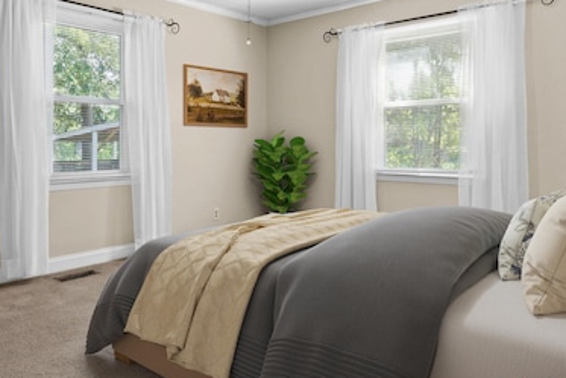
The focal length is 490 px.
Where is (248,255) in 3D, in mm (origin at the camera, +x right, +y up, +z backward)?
(-154, -275, -2103)

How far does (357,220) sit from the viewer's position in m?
2.97

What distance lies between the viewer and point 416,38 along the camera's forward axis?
5.10 metres

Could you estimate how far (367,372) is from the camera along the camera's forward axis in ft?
5.25

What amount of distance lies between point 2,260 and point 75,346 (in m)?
1.50

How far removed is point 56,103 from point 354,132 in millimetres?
3020

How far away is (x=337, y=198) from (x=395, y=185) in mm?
610

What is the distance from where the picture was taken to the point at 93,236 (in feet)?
14.5

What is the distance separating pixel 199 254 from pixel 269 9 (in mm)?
4114

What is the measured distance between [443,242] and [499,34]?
327cm

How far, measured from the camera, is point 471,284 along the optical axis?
1.92 metres

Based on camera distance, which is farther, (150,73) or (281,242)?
(150,73)

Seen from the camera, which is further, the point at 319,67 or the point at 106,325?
the point at 319,67

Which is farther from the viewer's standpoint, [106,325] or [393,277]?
[106,325]

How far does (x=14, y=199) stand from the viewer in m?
3.63

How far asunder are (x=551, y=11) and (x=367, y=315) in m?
3.78

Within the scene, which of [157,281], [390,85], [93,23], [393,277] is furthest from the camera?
[390,85]

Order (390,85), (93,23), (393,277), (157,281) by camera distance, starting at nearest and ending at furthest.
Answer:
(393,277) < (157,281) < (93,23) < (390,85)

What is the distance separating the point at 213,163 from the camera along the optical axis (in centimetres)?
556

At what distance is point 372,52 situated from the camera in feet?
17.2

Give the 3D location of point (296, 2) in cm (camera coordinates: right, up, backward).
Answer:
(14, 204, -530)

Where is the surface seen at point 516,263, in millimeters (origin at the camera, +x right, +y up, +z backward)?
(842, -262, -2006)

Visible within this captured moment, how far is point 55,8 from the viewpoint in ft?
12.7
